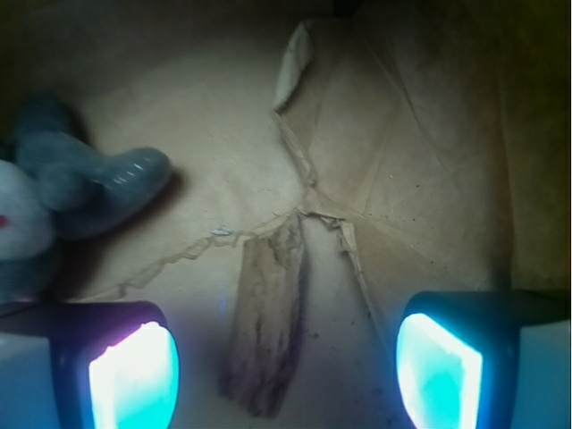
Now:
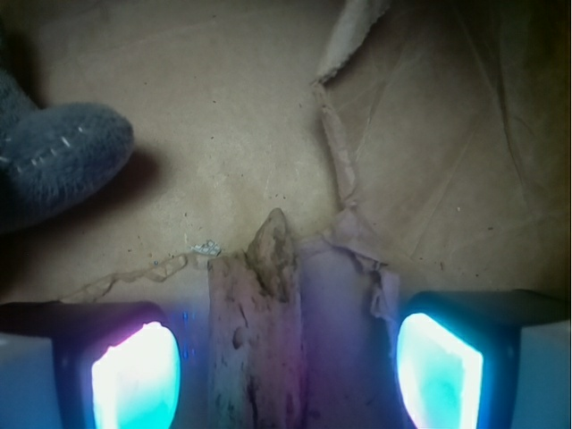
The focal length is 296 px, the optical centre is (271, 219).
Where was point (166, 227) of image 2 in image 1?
[192, 222]
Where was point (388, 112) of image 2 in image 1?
[327, 121]
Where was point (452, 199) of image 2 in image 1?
[384, 170]
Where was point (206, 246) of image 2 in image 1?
[221, 229]
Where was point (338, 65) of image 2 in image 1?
[285, 99]
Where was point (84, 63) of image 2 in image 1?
[120, 124]
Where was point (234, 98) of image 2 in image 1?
[224, 131]
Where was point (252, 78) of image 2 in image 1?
[234, 115]
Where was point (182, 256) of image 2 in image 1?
[206, 239]
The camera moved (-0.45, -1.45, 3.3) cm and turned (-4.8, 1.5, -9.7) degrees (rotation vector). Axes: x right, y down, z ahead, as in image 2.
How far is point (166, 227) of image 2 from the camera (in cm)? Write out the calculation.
Match in image 1: (192, 222)
Lens distortion: small
Corrected for the turn = (192, 222) rotated by (4.8, -1.5, 9.7) degrees = (186, 183)
Shift in y = 183 − 227 = -44 px
Pixels from centre = 183 − 219 = -36 px
Depth = (focal length × move down − pixels from centre × move ahead) ÷ shift = (296 × (-1.45) − (-36) × 3.3) ÷ (-44) = (-429.2 − (-118.8)) ÷ (-44) = -310.4 ÷ (-44) = 7.1 cm
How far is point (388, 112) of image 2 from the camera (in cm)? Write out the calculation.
Match in image 1: (327, 121)
Lens distortion: small
Corrected for the turn = (327, 121) rotated by (4.8, -1.5, 9.7) degrees = (339, 104)
Shift in x = 339 − 388 = -49 px
Pixels from centre = 339 − 271 = 68 px
Depth = (focal length × move right − pixels from centre × move ahead) ÷ shift = (296 × (-0.45) − 68 × 3.3) ÷ (-49) = (-133.2 − 224.4) ÷ (-49) = -357.6 ÷ (-49) = 7.3 cm
